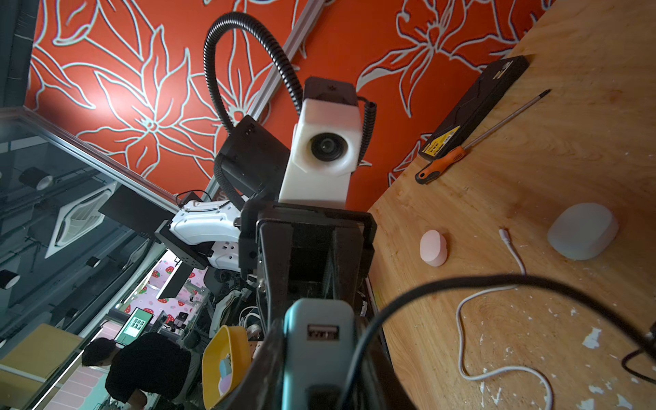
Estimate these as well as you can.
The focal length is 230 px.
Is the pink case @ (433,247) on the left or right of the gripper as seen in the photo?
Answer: My answer: right.
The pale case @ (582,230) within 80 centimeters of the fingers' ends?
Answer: Yes
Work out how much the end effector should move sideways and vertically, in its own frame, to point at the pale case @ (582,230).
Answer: You'd move 27.6 centimeters right and 4.8 centimeters down.
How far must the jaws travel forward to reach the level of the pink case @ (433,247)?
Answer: 25.7 centimeters.
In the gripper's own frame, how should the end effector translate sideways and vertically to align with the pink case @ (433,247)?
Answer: Move the gripper 19.0 centimeters right and 15.6 centimeters down.
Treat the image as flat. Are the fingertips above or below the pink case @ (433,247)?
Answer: The fingertips appear below the pink case @ (433,247) in the image.
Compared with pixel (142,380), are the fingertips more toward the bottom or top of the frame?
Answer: The fingertips are closer to the top edge than pixel (142,380).
